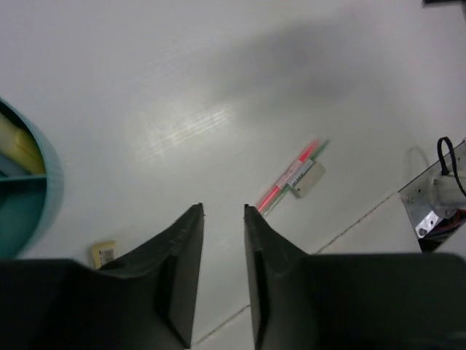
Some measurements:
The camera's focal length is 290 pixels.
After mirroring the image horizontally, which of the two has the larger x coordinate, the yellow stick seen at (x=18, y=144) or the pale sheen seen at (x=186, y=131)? the yellow stick
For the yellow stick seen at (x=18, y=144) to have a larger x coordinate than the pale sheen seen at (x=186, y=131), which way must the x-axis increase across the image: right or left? left
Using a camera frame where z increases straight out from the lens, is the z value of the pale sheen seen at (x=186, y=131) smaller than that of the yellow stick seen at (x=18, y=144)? no
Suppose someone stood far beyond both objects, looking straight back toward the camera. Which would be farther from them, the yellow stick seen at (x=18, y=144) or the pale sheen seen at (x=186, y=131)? the yellow stick
